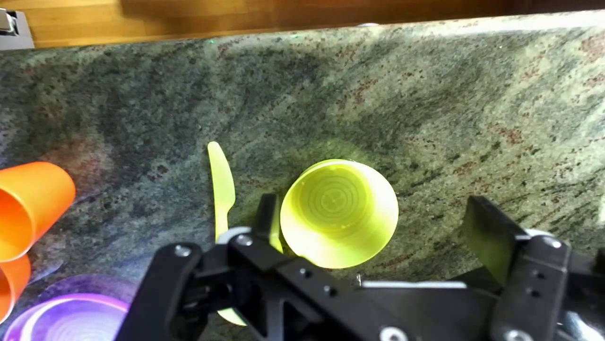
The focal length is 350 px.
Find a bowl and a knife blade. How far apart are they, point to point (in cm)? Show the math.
Bowl: pixel (339, 212), depth ≈ 39.8 cm
Knife blade: pixel (220, 185), depth ≈ 37.8 cm
Offset in the image plane ≈ 13.5 cm
Depth offset = 39.8 - 37.8 = 2.0 cm
Straight-line distance = sqrt(offset in the image plane^2 + depth offset^2) = sqrt(13.5^2 + 2.0^2) = 13.6 cm
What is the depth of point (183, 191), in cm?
38.0
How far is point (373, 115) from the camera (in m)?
0.37
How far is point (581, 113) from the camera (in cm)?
38.2
